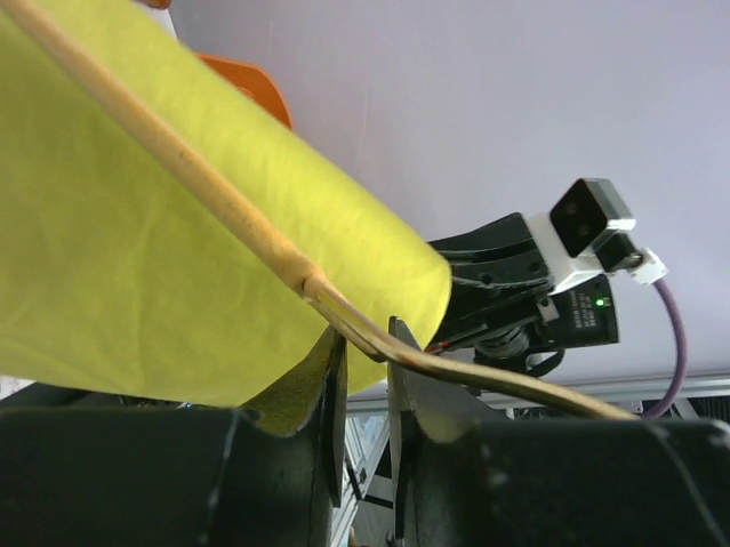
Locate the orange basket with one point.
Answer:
(246, 86)

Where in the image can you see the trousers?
[136,262]

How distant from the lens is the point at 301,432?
0.062m

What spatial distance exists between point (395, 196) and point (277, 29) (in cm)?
35.0

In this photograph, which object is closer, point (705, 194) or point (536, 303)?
point (536, 303)

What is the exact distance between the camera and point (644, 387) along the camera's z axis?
724 millimetres

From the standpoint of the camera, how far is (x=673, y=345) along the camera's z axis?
0.709m

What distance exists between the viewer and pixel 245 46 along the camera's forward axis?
78.8 centimetres

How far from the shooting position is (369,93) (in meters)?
0.749

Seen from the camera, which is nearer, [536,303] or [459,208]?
[536,303]

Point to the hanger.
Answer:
(229, 211)

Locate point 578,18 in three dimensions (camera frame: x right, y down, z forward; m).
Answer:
(0.305, -0.364, 0.630)

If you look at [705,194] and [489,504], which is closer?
[489,504]

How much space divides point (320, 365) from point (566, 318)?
0.954ft

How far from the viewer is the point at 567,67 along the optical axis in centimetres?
65.2

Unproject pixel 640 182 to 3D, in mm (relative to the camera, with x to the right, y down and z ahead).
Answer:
(416, -138, 664)

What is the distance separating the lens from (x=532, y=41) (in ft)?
2.153

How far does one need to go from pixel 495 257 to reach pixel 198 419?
27.9 cm

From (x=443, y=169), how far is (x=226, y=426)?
75.0 cm

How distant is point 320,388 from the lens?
0.089 meters
